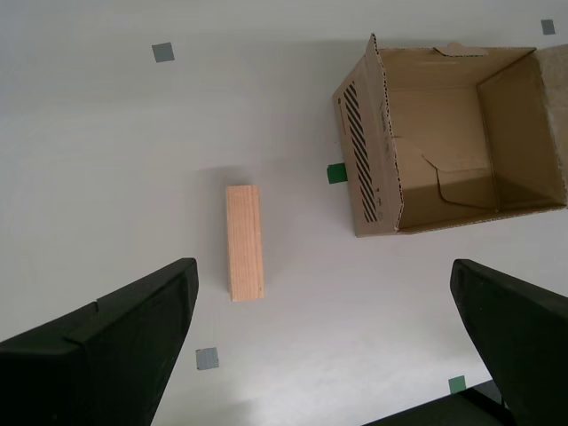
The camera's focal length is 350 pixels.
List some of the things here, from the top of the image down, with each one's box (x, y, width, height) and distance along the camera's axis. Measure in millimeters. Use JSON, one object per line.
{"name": "gray tape square", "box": [541, 20, 15, 16], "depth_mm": 557}
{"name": "open cardboard box", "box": [334, 35, 234, 201], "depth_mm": 511}
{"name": "gray tape square", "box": [152, 43, 23, 19], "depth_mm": 436}
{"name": "green tape square", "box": [327, 163, 21, 22], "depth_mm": 472}
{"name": "wooden block", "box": [227, 185, 37, 116], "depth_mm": 383}
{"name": "gray tape square", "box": [196, 348, 23, 22], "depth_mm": 416}
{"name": "green tape square", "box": [448, 375, 18, 19], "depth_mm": 485}

